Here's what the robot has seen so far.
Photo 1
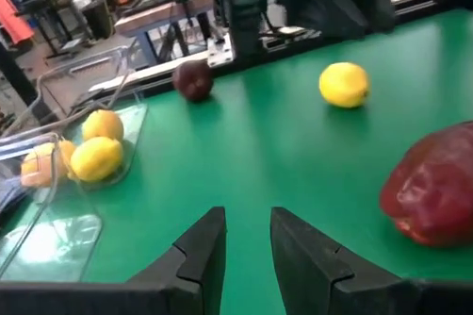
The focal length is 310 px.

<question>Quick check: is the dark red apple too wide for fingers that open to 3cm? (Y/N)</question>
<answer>Y</answer>
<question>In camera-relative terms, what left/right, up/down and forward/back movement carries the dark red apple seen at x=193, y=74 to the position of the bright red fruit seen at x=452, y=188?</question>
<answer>Right: 18.7cm; down: 16.3cm; back: 29.9cm</answer>
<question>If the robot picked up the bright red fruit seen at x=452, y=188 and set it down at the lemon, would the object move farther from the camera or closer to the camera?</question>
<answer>Farther</answer>
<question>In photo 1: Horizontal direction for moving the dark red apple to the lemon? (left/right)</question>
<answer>Right</answer>
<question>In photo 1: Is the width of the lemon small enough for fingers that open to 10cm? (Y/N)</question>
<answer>Y</answer>
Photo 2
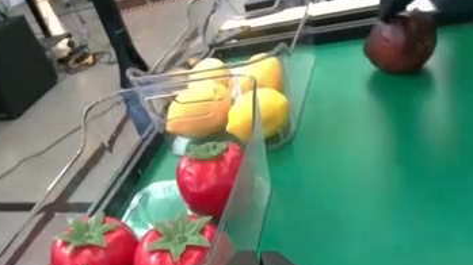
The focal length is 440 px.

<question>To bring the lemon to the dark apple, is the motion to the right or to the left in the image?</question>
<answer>Right</answer>
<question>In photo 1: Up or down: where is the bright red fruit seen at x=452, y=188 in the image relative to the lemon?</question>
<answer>Down</answer>
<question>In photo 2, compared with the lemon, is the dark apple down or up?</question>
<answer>Up</answer>
